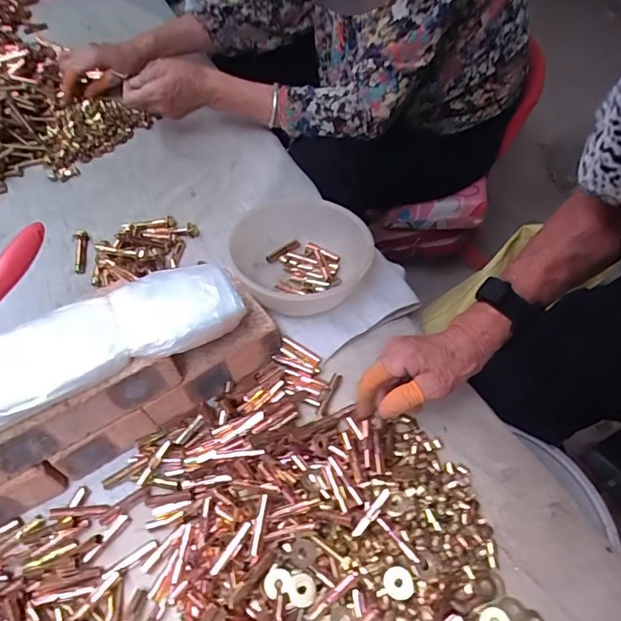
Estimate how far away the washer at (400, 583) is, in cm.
38.3
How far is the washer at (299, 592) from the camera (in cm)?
38.4
